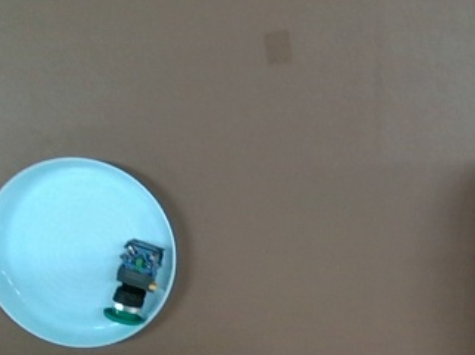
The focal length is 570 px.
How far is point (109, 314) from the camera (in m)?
0.546
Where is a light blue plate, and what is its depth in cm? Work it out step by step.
Location: (61, 221)
Edges: (12, 318), (143, 187)
Span in the image = sqrt((143 - 12)**2 + (318 - 187)**2) = 185 px
Actual span ~ 18.5 cm
Depth = focal length * actual span / span in the image = 570 * 18.5 / 185 = 57.0 cm
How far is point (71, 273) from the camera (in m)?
0.564
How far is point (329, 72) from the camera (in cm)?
54.2
